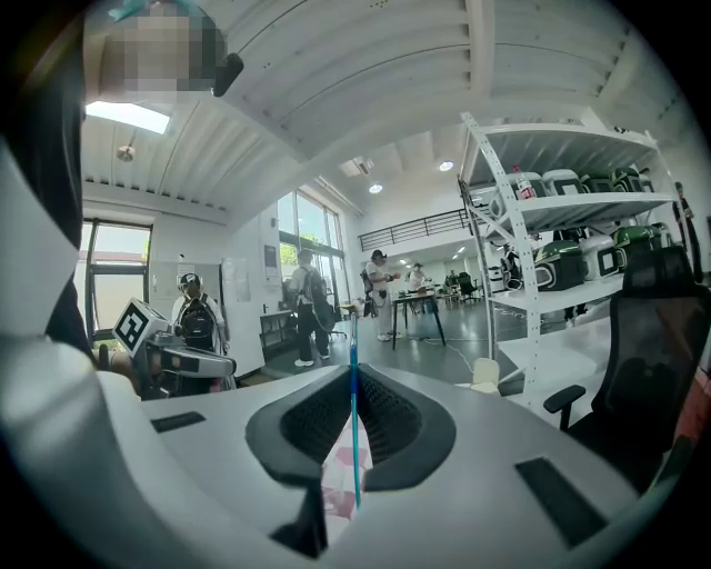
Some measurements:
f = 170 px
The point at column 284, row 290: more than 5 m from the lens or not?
No
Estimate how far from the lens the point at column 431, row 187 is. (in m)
Around 5.82 m.
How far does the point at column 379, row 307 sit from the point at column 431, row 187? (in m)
About 5.76 m.
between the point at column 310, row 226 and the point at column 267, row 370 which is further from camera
That would be the point at column 310, row 226.
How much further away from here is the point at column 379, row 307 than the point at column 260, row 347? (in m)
About 0.61 m.
